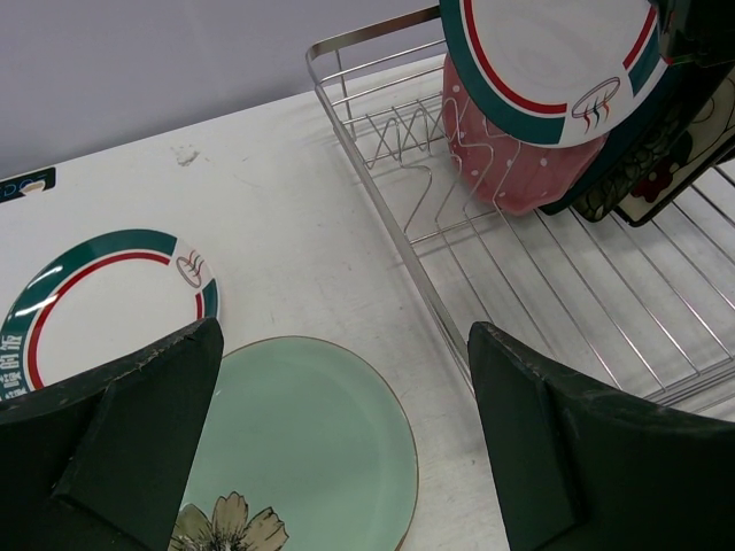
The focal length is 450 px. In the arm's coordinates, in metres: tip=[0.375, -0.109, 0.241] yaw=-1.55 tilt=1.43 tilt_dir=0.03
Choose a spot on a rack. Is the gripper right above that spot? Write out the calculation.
Rack: at (632, 307)
Going straight down, the gripper lands at: (370, 456)
Error right in the image ≈ 0.228 m
Error up in the image ≈ 0.119 m
Image right, in the arm's axes = (cos(yaw), sin(yaw)) = (cos(-1.55), sin(-1.55)) = (0.021, -1.000)
Image up, in the arm's axes = (-sin(yaw), cos(yaw)) = (1.000, 0.021)
Move = error right × image right + error up × image up = 0.228 × (0.021, -1.000) + 0.119 × (1.000, 0.021) = (0.124, -0.226) m
Goal = tip + move = (0.375, -0.109) + (0.124, -0.226) = (0.499, -0.335) m
Distance to move = √(0.124² + (-0.226)²) = 0.258 m
Lined up (within 0.02 m)? 0.258 ≥ 0.02, so no
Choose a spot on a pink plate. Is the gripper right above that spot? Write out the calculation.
Pink plate: at (519, 177)
Going straight down, the gripper lands at: (370, 456)
Error right in the image ≈ 0.138 m
Error up in the image ≈ 0.226 m
Image right, in the arm's axes = (cos(yaw), sin(yaw)) = (cos(-1.55), sin(-1.55)) = (0.021, -1.000)
Image up, in the arm's axes = (-sin(yaw), cos(yaw)) = (1.000, 0.021)
Move = error right × image right + error up × image up = 0.138 × (0.021, -1.000) + 0.226 × (1.000, 0.021) = (0.229, -0.133) m
Goal = tip + move = (0.375, -0.109) + (0.229, -0.133) = (0.604, -0.242) m
Distance to move = √(0.229² + (-0.133)²) = 0.265 m
Lined up (within 0.02 m)? 0.265 ≥ 0.02, so no
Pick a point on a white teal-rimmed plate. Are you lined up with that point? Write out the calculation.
White teal-rimmed plate: at (557, 71)
Going straight down, the gripper lands at: (370, 456)
Error right in the image ≈ 0.138 m
Error up in the image ≈ 0.221 m
Image right, in the arm's axes = (cos(yaw), sin(yaw)) = (cos(-1.55), sin(-1.55)) = (0.021, -1.000)
Image up, in the arm's axes = (-sin(yaw), cos(yaw)) = (1.000, 0.021)
Move = error right × image right + error up × image up = 0.138 × (0.021, -1.000) + 0.221 × (1.000, 0.021) = (0.224, -0.133) m
Goal = tip + move = (0.375, -0.109) + (0.224, -0.133) = (0.599, -0.242) m
Distance to move = √(0.224² + (-0.133)²) = 0.261 m
Lined up (within 0.02 m)? 0.261 ≥ 0.02, so no
